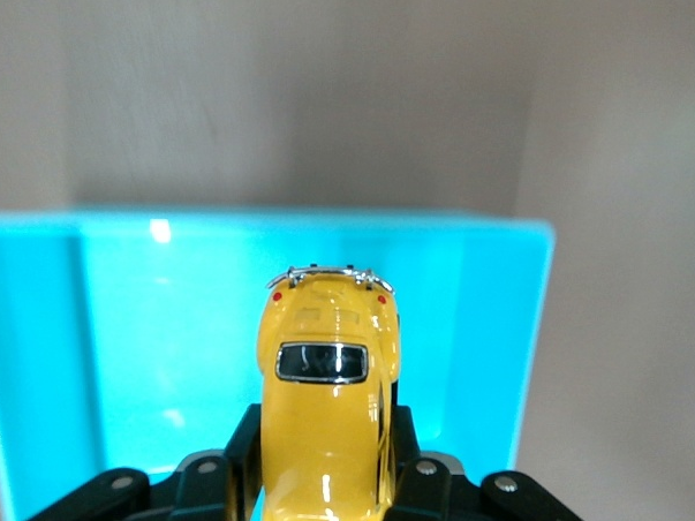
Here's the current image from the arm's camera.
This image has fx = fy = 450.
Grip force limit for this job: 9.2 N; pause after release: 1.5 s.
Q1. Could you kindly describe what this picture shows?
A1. A black gripper holds a yellow toy car with a dark rear window over a bright blue plastic container, with a plain greyish surface behind it.

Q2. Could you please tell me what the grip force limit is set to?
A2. The grip force limit is 9.2 N.

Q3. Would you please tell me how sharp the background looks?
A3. The background is soft and blurry.

Q4. In this picture, how far from the camera is the yellow beetle car at <327, 383>? A rough figure will do. Say it as you would aloud.
A4. Thirteen centimetres

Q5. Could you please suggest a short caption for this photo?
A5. Toy car held above a bin

Q6. What is the true 3D distance from the surface at <150, 4> to the surface at <221, 112>? A rough figure will do. Say it as you would aloud.
A6. Eight centimetres

Q7. Along the viewing direction, how far away is the surface at <331, 340>? A rough figure will do. Say it as you would aloud.
A7. Thirteen centimetres

